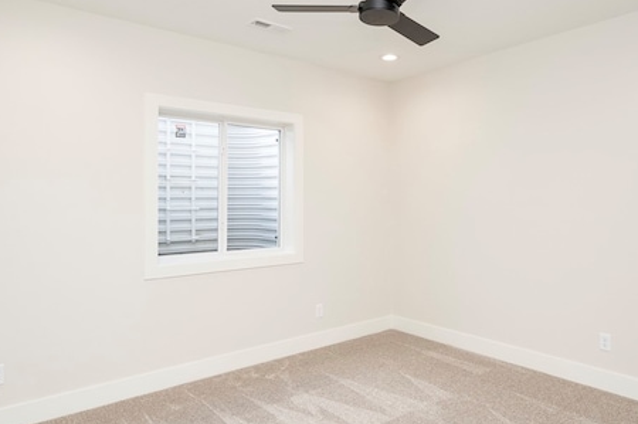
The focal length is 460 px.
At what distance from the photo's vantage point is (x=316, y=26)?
3.35 meters

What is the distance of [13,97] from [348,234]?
2.84 metres

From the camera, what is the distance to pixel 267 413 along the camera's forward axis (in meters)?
3.04

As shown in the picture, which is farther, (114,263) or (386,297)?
(386,297)

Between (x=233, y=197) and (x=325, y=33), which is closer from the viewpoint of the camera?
(x=325, y=33)

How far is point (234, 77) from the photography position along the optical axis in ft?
12.7

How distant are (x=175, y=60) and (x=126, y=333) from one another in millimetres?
2042

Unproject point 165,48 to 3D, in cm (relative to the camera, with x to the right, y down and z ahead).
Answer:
(-113, -122, 356)

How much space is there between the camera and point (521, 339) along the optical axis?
3705 mm

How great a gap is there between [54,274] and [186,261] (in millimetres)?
895

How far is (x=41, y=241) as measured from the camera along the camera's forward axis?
3.13 metres

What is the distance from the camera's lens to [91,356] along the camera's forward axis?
3298 millimetres

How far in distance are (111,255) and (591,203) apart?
349 centimetres

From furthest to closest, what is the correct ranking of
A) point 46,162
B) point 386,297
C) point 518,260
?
point 386,297 > point 518,260 > point 46,162

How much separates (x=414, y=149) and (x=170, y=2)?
2630 millimetres

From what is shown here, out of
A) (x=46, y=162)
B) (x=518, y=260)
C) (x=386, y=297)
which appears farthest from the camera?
(x=386, y=297)

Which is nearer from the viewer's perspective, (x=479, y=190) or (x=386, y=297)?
(x=479, y=190)

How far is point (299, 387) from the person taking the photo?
11.3ft

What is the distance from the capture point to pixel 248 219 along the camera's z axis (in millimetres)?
4463

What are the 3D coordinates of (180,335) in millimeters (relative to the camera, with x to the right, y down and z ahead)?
(-1041, 944, 3653)

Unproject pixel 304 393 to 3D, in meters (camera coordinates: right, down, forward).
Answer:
(-0.10, 1.30, 3.33)

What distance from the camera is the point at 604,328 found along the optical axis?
3.17m

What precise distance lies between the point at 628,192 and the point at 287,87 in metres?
2.88
